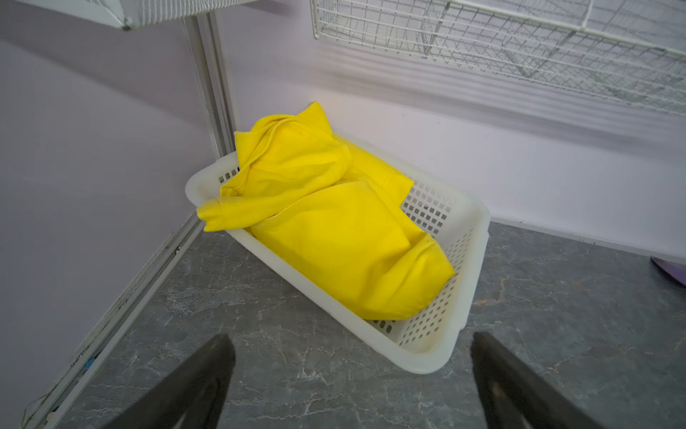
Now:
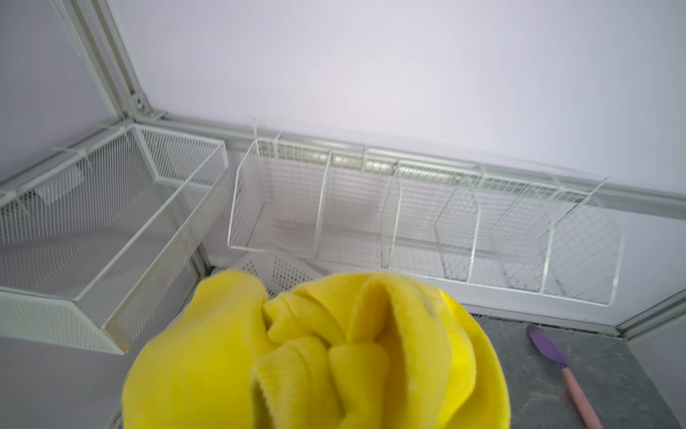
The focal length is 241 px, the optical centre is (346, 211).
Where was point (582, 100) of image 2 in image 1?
out of view
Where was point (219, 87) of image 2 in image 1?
out of view
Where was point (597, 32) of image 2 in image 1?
out of view
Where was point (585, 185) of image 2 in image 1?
out of view
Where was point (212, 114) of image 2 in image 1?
out of view
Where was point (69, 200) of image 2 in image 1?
out of view
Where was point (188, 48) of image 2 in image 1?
out of view
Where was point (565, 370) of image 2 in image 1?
out of view
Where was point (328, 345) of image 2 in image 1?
moved
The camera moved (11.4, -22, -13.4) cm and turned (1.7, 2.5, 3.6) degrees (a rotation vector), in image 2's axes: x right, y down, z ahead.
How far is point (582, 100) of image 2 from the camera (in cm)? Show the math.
Match in image 1: out of view, so can't triangulate
Depth ≈ 36.4 cm
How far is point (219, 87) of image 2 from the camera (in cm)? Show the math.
Match in image 1: out of view, so can't triangulate
Depth ≈ 40.3 cm
